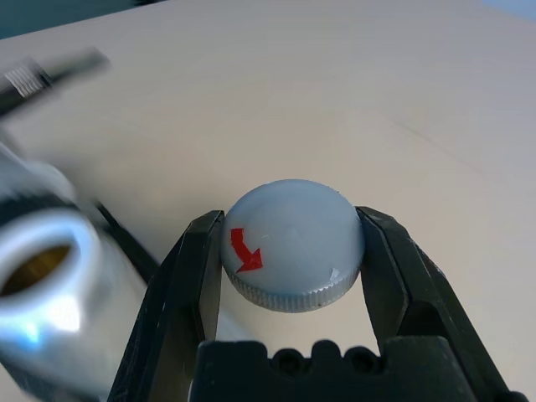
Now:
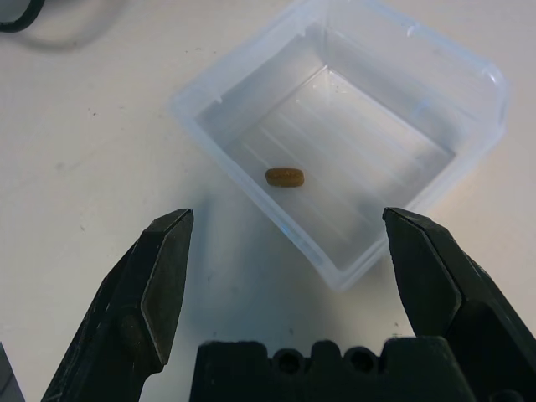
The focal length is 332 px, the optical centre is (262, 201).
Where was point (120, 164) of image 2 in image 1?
out of view
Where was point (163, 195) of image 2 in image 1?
out of view
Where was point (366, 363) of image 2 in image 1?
on the gripper
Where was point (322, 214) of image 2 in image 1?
out of view
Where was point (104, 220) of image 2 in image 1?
out of view
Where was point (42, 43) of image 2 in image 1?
out of view
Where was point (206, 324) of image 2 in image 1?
out of view
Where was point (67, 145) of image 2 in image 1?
out of view
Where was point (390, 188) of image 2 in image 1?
out of view
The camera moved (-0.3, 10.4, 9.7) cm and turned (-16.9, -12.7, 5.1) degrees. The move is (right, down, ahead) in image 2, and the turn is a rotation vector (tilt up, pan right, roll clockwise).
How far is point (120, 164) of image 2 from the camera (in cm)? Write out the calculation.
Same point in image 1: out of view, so can't triangulate
Depth ≈ 18.9 cm
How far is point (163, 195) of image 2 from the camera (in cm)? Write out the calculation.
Same point in image 1: out of view, so can't triangulate
Depth ≈ 17.5 cm
